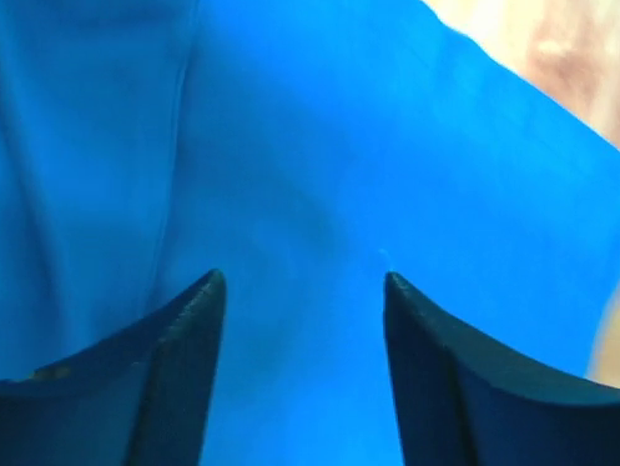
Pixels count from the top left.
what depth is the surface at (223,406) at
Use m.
0.164
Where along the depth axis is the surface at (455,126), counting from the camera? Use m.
0.199
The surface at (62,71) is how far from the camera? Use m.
0.147
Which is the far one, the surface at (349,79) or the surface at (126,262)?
surface at (349,79)
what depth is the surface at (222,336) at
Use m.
0.148
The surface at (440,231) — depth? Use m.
0.197
